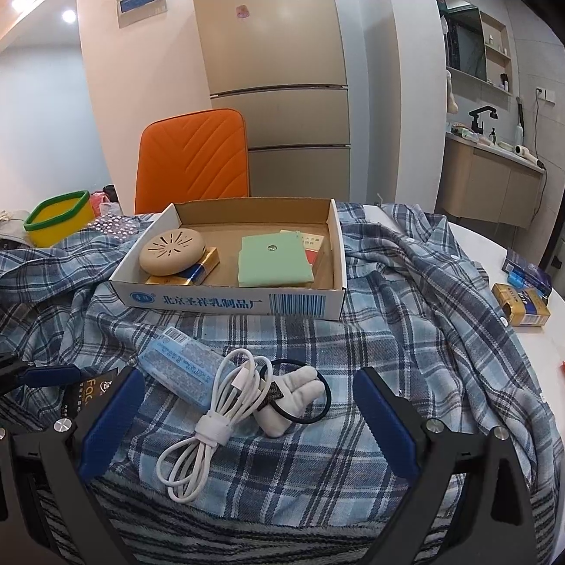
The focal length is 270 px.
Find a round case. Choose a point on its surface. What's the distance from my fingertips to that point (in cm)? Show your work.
Where the fingertips would meet: at (251, 366), depth ≈ 12.9 cm
Round case: at (172, 252), depth ≈ 28.3 cm
Forward = object depth - fingertip depth = 28.3 - 12.9 = 15.4 cm
Right of the fingertips ≈ -8.5 cm
Down from the fingertips ≈ -8.1 cm
Distance = √(forward² + right² + down²) = √(15.4² + (-8.5)² + (-8.1)²) = 19.4 cm
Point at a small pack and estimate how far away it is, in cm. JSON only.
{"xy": [201, 272], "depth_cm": 29.2}
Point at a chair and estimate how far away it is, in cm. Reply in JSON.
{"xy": [193, 157], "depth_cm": 60.4}
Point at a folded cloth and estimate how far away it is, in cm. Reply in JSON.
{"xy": [273, 261], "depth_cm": 26.3}
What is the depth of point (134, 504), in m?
0.113
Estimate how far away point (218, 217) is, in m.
0.388
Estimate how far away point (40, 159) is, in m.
1.907
